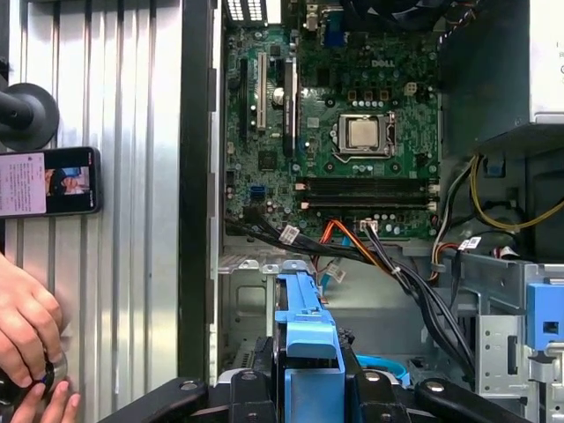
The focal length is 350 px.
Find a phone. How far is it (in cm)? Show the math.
Position in the image: (44, 182)
Edge pixels: (48, 149), (51, 215)
Size in the image = √((51 - 48)² + (215 - 149)²) = 66 px
Physical size ≈ 7.8 cm
Depth = focal length × physical size / size in the image = 350 × 7.8 / 66 = 41.4 cm
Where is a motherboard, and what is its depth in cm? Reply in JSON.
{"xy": [331, 121], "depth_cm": 39.9}
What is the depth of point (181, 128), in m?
0.245
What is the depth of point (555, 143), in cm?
32.2
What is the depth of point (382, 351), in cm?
41.3
